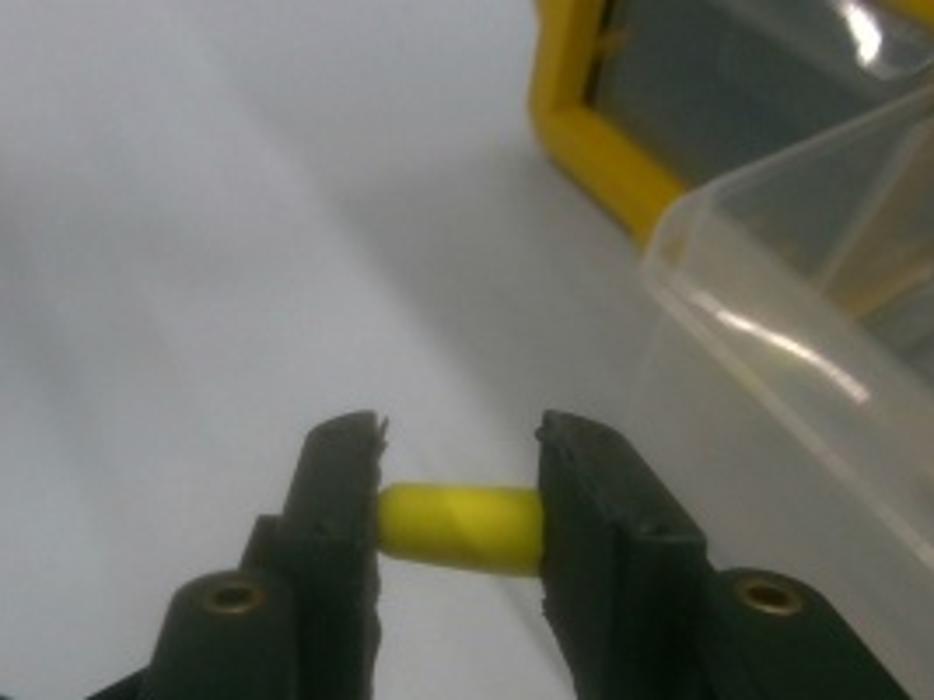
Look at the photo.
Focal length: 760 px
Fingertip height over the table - 0.10 meters
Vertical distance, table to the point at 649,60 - 0.05 meters
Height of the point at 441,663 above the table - 0.00 meters
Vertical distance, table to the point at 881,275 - 0.06 meters
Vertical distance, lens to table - 0.20 meters
